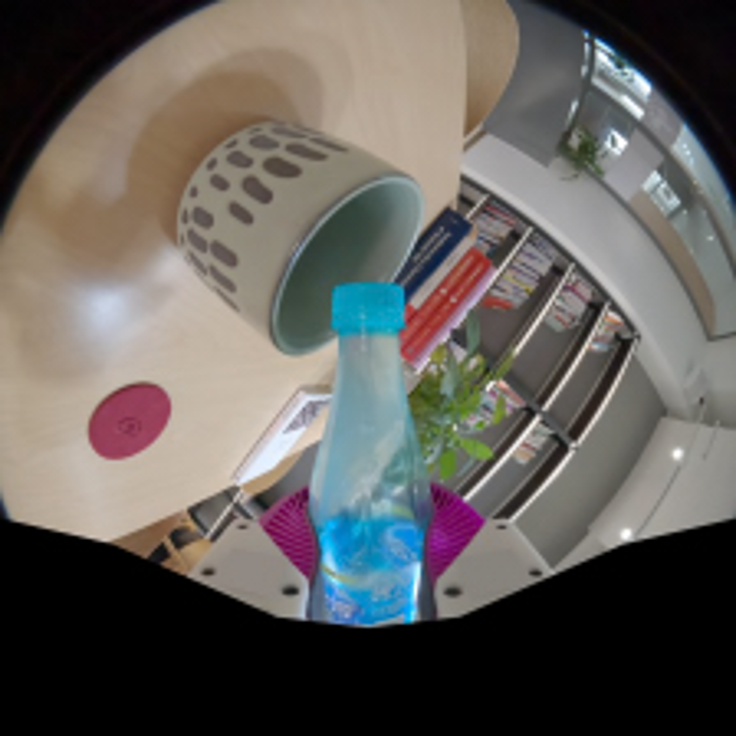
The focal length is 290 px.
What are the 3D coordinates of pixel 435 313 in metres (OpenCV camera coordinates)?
(0.098, -0.079, 0.413)

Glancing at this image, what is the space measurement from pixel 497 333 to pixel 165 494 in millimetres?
2174

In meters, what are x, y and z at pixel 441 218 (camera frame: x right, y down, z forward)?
(0.113, -0.231, 0.394)

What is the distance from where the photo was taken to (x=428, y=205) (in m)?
0.339

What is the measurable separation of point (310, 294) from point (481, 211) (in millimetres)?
2266

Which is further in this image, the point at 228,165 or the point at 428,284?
the point at 428,284

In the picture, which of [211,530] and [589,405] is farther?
[211,530]

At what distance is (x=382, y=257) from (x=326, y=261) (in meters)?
0.034

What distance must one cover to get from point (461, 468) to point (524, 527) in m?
0.878

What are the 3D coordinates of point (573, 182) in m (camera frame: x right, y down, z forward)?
(1.695, -1.534, 1.492)

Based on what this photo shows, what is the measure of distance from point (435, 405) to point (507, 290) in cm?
164.8

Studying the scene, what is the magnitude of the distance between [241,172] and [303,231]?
0.042 metres

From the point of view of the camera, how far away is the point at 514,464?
1936mm

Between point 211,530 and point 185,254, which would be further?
point 211,530

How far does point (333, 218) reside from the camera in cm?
15.3

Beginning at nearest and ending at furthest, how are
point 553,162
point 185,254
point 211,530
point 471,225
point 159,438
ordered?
point 185,254, point 159,438, point 471,225, point 553,162, point 211,530

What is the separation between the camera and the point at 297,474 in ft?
7.649

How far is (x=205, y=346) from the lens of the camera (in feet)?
0.662

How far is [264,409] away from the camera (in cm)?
39.5

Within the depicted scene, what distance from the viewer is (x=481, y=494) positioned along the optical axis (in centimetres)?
197.9

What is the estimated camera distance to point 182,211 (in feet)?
0.298

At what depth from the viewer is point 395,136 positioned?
0.183m

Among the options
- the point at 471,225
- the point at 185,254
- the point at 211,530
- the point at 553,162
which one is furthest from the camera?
the point at 211,530
